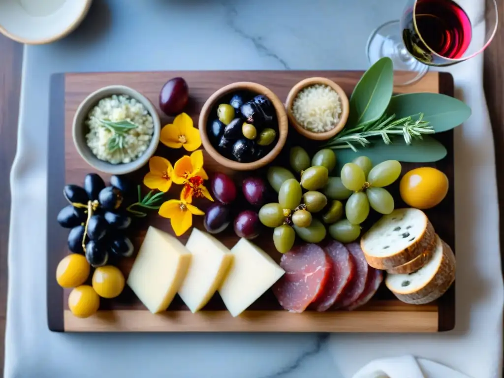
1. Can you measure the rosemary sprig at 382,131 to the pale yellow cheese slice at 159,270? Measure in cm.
Estimated: 22.7 centimetres.
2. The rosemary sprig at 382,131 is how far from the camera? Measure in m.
0.608 metres or so.
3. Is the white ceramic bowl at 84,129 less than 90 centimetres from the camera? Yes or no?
yes
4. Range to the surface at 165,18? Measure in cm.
Somewhere near 67.8 centimetres.
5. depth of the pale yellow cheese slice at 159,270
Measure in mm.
Close to 624 millimetres.
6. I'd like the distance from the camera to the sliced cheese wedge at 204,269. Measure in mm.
I'd estimate 623 millimetres.
